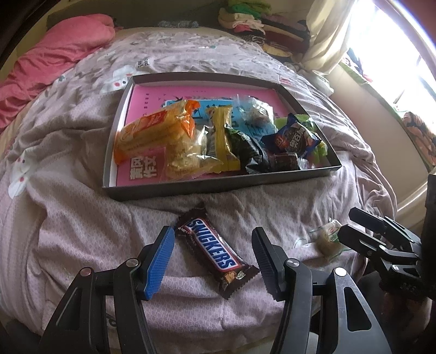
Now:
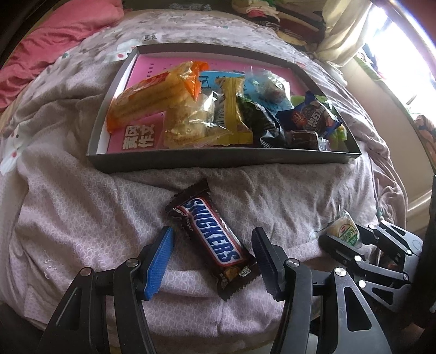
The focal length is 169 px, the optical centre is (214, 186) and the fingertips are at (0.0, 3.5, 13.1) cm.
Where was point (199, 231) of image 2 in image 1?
[201, 245]
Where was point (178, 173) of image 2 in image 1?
[179, 199]
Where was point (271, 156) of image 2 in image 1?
[256, 180]
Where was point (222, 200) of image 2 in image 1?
[217, 219]
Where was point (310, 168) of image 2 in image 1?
[293, 185]
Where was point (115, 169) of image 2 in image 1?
[126, 198]
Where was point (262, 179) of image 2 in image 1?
[250, 199]
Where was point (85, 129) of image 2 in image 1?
[93, 160]
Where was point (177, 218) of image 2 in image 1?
[182, 235]
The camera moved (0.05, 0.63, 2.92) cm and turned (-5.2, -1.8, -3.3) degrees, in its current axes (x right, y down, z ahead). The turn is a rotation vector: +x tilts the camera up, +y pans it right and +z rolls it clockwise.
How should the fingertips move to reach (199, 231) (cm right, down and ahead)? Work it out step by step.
Same point in image 1: (201, 245)
Lens distortion: small
With the camera's turn undone = (201, 245) rotated by (5.2, 1.8, 3.3) degrees = (204, 228)
Shift in x = 204 − 199 = 5 px, too small to triangulate
Depth ≈ 11.1 cm
Right of the camera = (x − centre x) × depth ÷ focal length = (199 − 214) × 11.1 ÷ 169 = -1.0 cm
Down from the camera = (y − centre y) × depth ÷ focal length = (231 − 186) × 11.1 ÷ 169 = 3.0 cm
Offset = (right, down, depth) − fingertips = (-1.0, 3.0, 11.1) − (0.0, 3.5, 13.1) = (-1.0, -0.5, -2.0) cm
Between the fingers? yes
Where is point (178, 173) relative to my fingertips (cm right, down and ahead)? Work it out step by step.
Same point in image 1: (179, 199)
Lens distortion: small
With the camera's turn undone = (179, 199) rotated by (5.2, 1.8, 3.3) degrees = (184, 182)
Shift in y = 182 − 173 = 9 px, too small to triangulate
Depth ≈ 12.7 cm
Right of the camera = (x − centre x) × depth ÷ focal length = (178 − 214) × 12.7 ÷ 169 = -2.7 cm
Down from the camera = (y − centre y) × depth ÷ focal length = (173 − 186) × 12.7 ÷ 169 = -1.0 cm
Offset = (right, down, depth) − fingertips = (-2.7, -1.0, 12.7) − (0.0, 3.5, 13.1) = (-2.7, -4.5, -0.4) cm
Between the fingers? no
